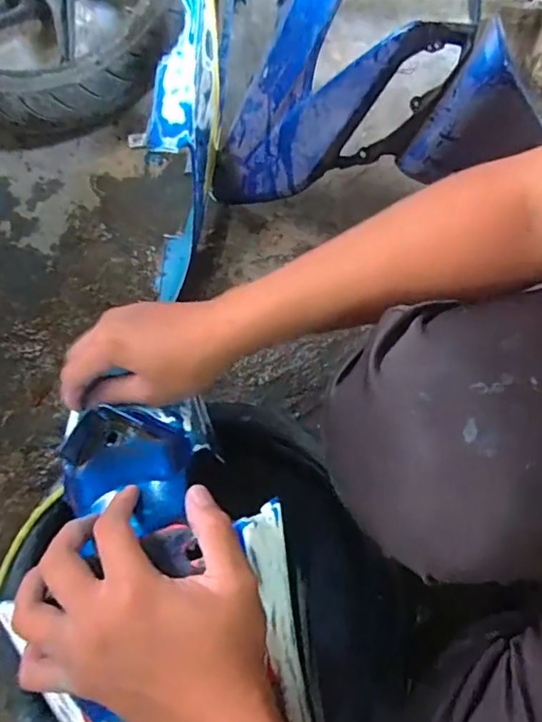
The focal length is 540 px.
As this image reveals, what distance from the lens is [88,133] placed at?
2.651 feet

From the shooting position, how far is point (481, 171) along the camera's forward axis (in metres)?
0.34

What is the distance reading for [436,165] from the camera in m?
0.58

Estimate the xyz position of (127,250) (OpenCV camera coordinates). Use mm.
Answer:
(-206, -161, 773)

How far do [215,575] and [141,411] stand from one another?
0.14 meters

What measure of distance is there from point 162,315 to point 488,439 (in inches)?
9.74

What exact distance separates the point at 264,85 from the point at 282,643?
559mm

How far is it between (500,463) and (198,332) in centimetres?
22.0

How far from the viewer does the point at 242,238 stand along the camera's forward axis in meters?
0.77

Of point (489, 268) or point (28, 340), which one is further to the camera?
point (28, 340)

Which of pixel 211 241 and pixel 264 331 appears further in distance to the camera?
pixel 211 241

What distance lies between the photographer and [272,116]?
24.15 inches

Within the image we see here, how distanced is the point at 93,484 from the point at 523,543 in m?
0.27

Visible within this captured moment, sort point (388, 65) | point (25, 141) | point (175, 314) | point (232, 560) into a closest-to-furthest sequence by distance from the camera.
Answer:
point (232, 560), point (175, 314), point (388, 65), point (25, 141)

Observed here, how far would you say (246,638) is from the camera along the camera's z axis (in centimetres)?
30.3

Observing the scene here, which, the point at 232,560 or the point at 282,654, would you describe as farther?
the point at 282,654

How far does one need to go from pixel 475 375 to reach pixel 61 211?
2.331 ft

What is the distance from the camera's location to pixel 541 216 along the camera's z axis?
0.32 m

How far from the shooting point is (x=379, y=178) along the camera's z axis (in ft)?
2.43

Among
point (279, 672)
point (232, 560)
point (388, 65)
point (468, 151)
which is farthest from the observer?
point (468, 151)

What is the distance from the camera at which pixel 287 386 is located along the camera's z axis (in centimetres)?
72.5

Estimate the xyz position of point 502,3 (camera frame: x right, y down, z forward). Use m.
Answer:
(0.385, -0.597, 0.851)

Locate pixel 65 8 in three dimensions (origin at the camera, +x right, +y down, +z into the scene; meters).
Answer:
(-0.314, -0.538, 0.797)
